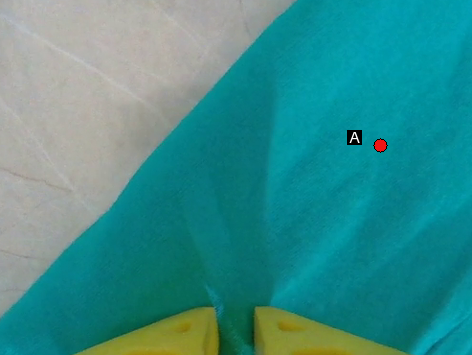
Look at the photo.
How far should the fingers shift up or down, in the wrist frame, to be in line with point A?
Up 41 millimetres.
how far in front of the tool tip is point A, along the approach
Roughly 19 millimetres.
